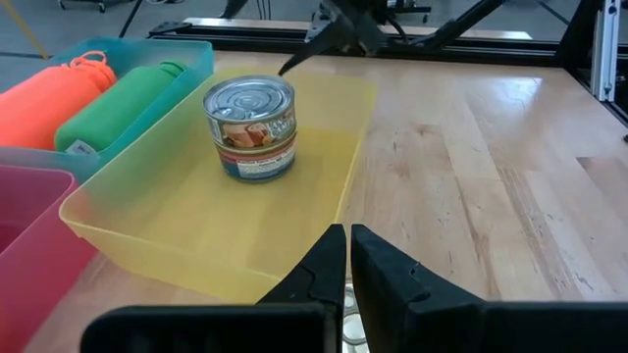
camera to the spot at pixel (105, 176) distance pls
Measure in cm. 24.5 centimeters
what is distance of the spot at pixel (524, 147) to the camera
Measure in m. 0.359 meters
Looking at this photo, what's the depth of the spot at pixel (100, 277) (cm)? 24.6 centimeters
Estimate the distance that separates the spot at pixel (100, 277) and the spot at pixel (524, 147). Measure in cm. 43.7 centimeters
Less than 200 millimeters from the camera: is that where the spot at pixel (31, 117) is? No
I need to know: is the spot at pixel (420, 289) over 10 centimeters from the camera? No
